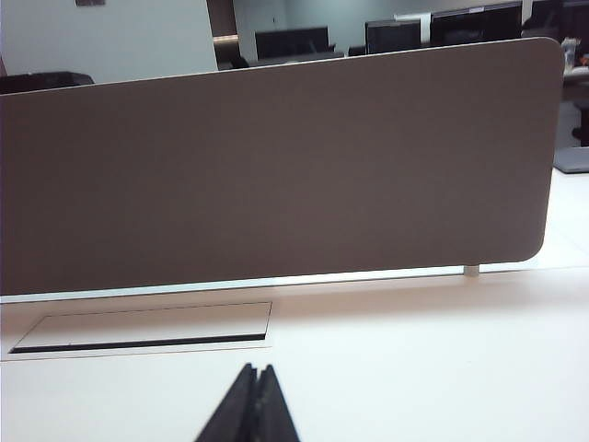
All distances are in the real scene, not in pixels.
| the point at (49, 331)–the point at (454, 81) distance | 691 millimetres. |
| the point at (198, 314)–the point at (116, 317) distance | 134 millimetres. |
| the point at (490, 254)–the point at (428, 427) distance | 327 millimetres. |
